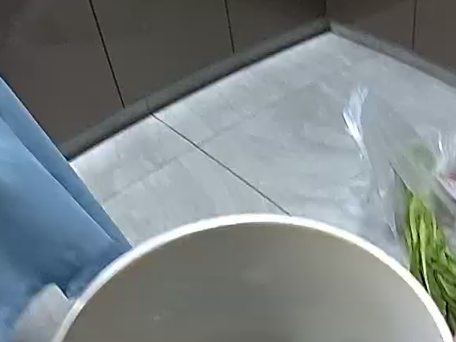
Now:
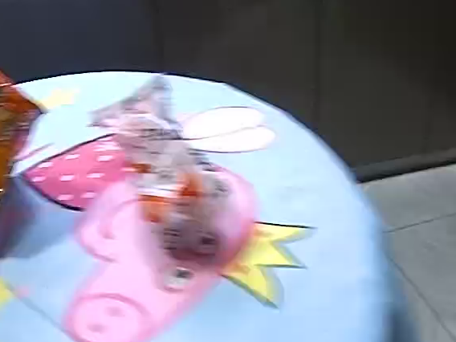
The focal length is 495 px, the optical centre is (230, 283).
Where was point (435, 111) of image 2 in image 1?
[233, 8]
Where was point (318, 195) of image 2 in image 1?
out of view
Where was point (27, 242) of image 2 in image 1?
out of view
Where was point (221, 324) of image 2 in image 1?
out of view
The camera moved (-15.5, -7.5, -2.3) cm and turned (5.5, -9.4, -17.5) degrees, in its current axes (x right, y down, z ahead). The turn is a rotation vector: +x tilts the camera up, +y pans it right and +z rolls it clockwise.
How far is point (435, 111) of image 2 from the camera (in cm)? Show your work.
Match in image 1: (233, 8)
Lens distortion: too large to triangulate
Depth by eye ≈ 116.8 cm
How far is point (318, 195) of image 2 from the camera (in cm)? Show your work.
Match in image 1: out of view, so can't triangulate
Depth by eye ≈ 29.5 cm
